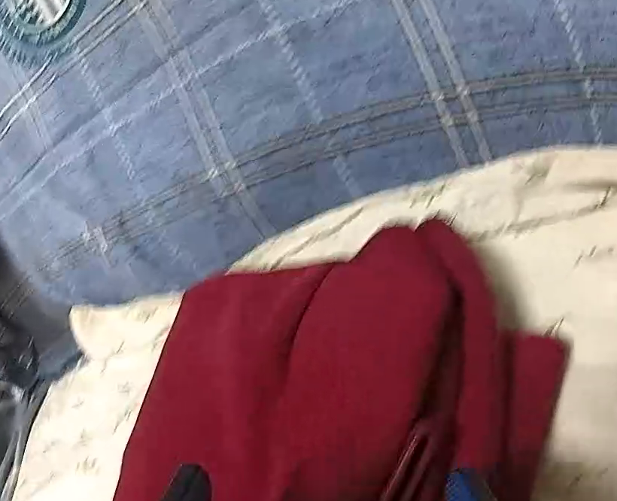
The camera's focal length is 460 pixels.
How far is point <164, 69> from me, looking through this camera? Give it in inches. It's roughly 11.8 inches from the lens.
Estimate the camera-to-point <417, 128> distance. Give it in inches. Close to 10.3 inches.
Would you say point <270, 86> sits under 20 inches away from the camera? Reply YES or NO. YES.
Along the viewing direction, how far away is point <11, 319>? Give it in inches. Approximately 19.7 inches.
